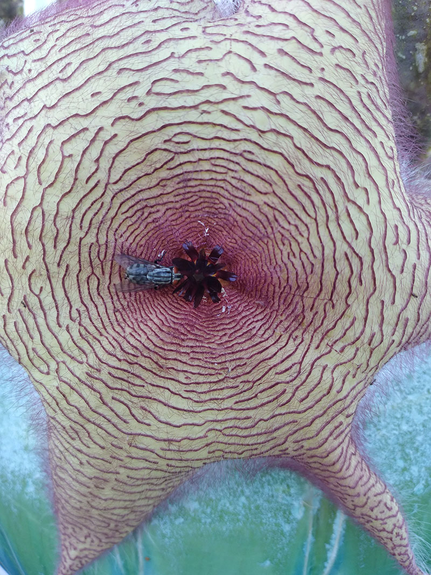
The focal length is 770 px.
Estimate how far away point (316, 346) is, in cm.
17.0
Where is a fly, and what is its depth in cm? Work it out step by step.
Pixel: (144, 274)
Endpoints: (115, 261), (181, 277)
Apparent span = √((181 - 115)² + (277 - 261)²) = 68 px
Actual span ≈ 1.5 cm
Depth = focal length × actual span / apparent span = 770 × 1.5 / 68 = 17.0 cm
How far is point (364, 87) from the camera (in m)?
0.157
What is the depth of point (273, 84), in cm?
15.2
